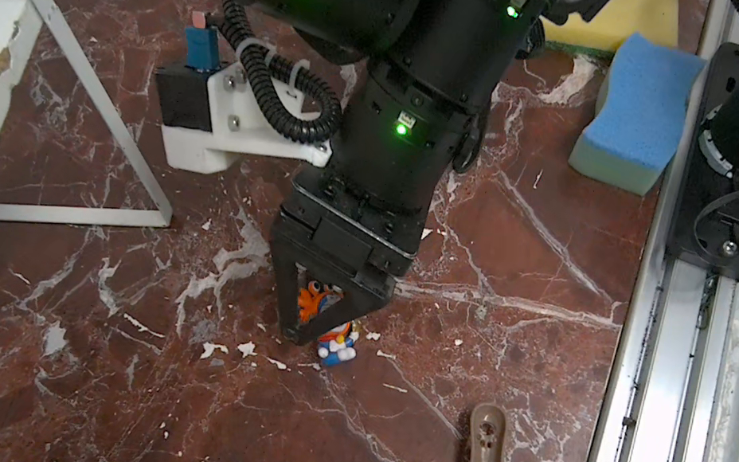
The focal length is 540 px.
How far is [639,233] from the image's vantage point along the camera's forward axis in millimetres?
379

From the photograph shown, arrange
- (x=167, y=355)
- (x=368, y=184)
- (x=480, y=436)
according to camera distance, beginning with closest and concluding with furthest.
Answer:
(x=368, y=184) < (x=480, y=436) < (x=167, y=355)

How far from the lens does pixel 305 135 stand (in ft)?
0.846

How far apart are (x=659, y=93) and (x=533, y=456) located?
0.867 ft

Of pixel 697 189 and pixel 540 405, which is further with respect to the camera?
pixel 697 189

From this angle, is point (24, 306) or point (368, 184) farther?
point (24, 306)

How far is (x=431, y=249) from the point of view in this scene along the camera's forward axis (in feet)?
1.235

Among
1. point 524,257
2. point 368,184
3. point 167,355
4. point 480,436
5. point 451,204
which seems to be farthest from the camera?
point 451,204

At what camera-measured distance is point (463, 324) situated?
34.7cm

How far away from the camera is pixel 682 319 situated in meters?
0.345

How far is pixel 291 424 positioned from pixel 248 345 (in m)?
0.057

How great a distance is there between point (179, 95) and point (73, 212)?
0.585 ft

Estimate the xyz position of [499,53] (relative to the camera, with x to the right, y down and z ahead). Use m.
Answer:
(0.053, -0.065, 0.229)

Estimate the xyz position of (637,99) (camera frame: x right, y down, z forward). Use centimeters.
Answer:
(19.4, -8.6, 40.0)

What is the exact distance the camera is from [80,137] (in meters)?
0.434

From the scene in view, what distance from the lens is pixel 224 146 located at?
0.277m

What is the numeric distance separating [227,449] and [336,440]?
0.065 meters

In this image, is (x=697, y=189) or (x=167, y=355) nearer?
(x=167, y=355)

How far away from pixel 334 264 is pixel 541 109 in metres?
0.256

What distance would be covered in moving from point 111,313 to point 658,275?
1.214 ft

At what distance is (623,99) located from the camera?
40.0 centimetres

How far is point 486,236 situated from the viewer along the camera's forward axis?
38.0 cm

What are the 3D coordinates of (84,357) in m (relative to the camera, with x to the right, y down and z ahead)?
(-0.182, 0.077, 0.342)
